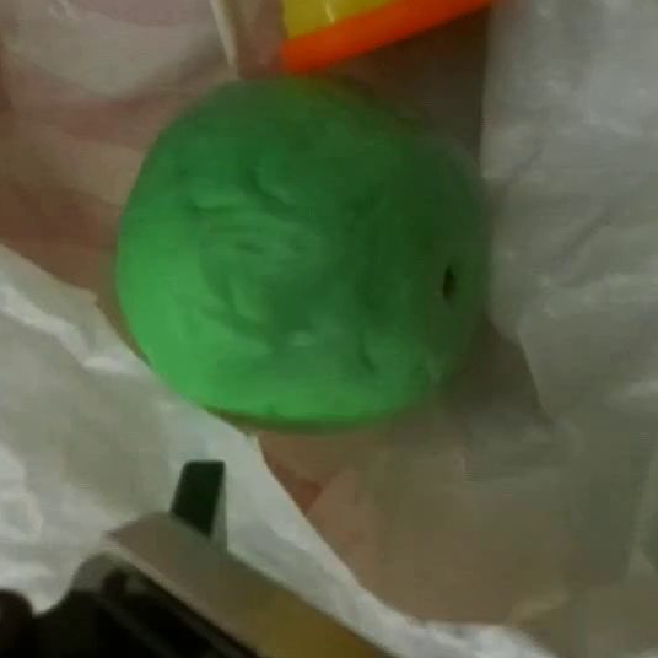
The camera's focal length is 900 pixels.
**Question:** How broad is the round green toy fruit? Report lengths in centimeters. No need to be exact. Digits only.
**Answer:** 8

